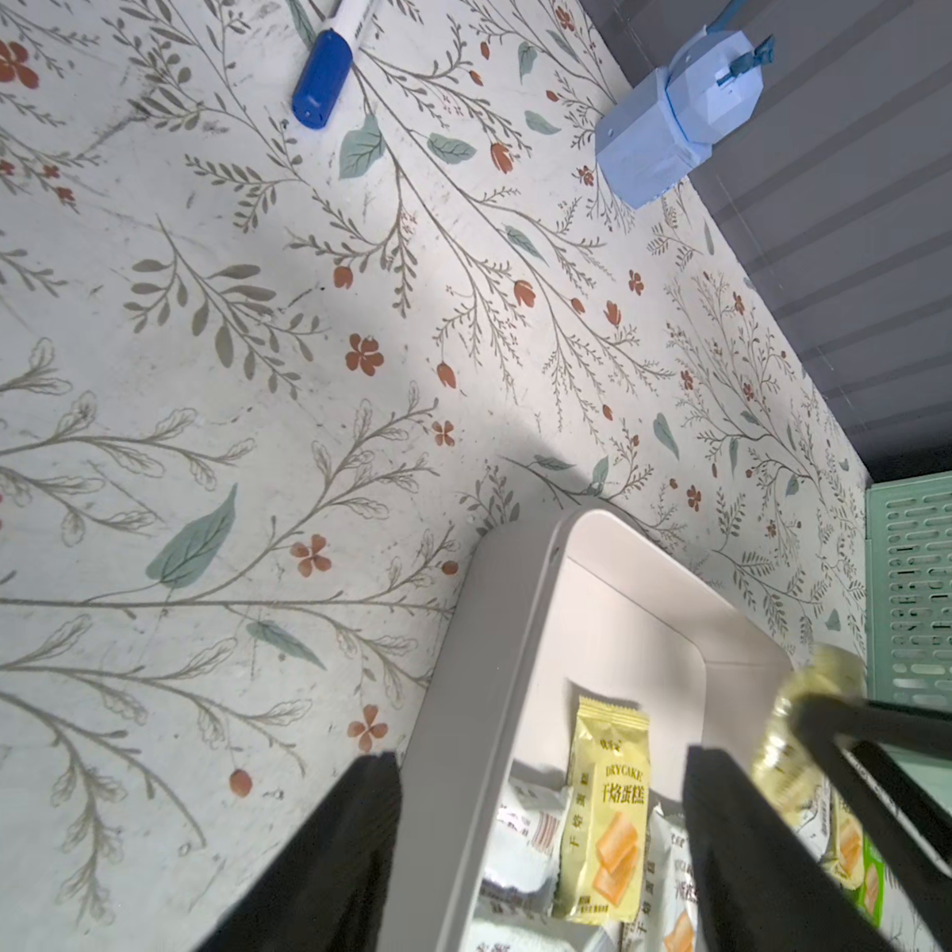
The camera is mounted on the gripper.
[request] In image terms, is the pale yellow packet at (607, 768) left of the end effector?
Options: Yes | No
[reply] No
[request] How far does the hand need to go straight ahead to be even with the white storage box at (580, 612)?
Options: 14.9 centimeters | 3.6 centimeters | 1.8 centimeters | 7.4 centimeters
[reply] 14.9 centimeters
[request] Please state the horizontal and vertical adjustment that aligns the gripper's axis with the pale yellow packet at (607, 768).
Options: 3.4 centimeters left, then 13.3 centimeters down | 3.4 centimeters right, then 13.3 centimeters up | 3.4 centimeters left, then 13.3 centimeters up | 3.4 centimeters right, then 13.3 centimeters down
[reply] 3.4 centimeters right, then 13.3 centimeters down
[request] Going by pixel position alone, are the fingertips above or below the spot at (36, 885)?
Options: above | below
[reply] above
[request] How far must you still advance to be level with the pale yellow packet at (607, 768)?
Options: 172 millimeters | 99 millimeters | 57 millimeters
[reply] 99 millimeters
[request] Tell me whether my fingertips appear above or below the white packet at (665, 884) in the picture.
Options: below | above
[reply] above
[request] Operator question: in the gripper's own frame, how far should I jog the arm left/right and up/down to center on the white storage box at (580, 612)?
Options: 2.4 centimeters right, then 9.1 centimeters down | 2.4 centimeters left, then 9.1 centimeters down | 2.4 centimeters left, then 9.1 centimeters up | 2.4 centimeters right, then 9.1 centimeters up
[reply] 2.4 centimeters right, then 9.1 centimeters down
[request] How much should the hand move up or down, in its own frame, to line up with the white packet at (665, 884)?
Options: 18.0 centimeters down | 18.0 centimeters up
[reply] 18.0 centimeters down
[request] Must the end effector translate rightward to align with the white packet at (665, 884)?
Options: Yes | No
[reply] Yes
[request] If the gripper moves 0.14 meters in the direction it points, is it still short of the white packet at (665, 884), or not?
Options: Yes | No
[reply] No
